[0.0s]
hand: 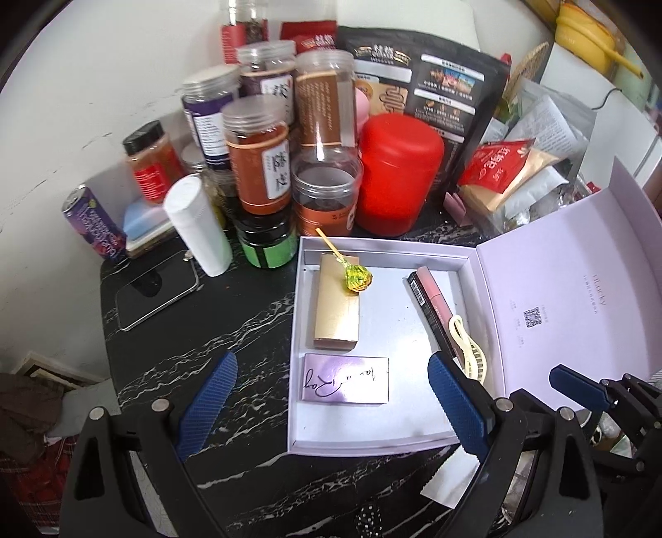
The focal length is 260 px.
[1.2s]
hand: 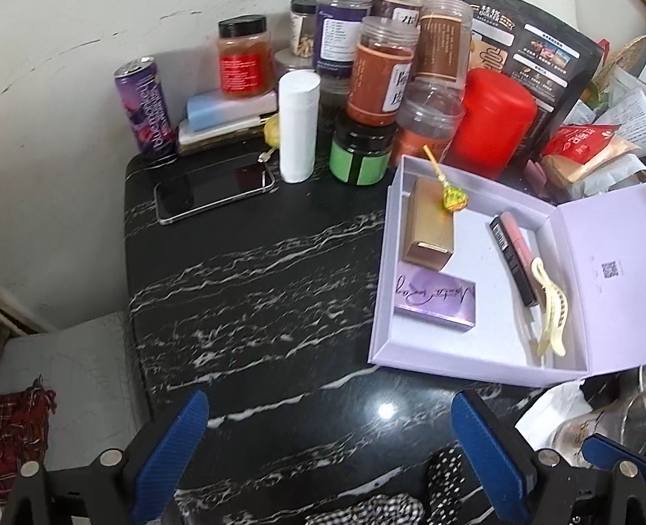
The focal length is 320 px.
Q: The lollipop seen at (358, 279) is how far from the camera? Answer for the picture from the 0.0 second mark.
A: Around 24.7 centimeters
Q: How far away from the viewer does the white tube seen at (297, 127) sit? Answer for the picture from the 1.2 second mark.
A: Around 31.4 centimeters
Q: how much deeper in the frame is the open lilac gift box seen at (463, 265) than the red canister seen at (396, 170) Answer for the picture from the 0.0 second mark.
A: Around 5.9 centimeters
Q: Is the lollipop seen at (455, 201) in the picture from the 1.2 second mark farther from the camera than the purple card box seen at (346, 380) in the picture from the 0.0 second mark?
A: Yes
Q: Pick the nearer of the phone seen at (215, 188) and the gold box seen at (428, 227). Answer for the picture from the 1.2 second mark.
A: The gold box
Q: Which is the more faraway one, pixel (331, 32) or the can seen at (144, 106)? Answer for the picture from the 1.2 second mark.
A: The can seen at (144, 106)
